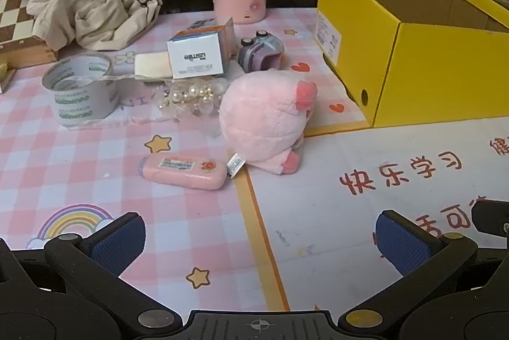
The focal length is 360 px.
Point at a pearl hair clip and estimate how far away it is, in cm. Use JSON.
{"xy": [192, 98], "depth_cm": 34.5}
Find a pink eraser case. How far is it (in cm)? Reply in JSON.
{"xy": [185, 170], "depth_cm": 27.9}
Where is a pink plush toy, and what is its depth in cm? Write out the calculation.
Position in the image: (265, 124)
Endpoints: (251, 164), (277, 69)
Apparent size = √((277 − 251)² + (164 − 69)²) = 98 px
Real size ≈ 7.9 cm
Distance = focal length × real size ÷ apparent size = 360 × 7.9 ÷ 98 = 29.0 cm
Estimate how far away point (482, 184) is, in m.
0.301
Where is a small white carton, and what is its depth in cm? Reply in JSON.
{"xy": [199, 55], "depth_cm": 33.9}
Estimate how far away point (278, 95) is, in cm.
26.7
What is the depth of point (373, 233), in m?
0.260
